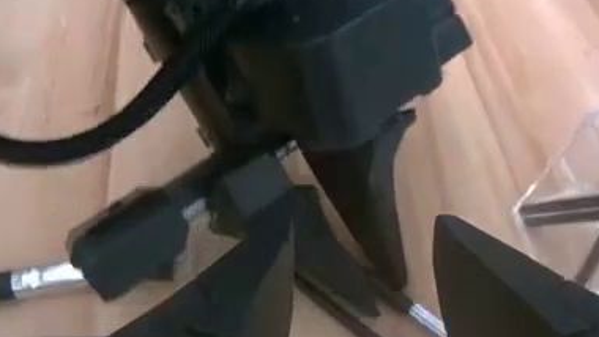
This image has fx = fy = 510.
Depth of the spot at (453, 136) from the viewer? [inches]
Approx. 10.9 in

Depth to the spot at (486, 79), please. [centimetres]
Approx. 30.2 cm

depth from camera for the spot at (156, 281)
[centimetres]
Approx. 22.5 cm

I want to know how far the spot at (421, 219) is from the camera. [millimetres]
Approx. 249 mm

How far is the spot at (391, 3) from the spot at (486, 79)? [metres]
Approx. 0.178 m

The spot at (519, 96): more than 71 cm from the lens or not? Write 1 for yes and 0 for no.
0

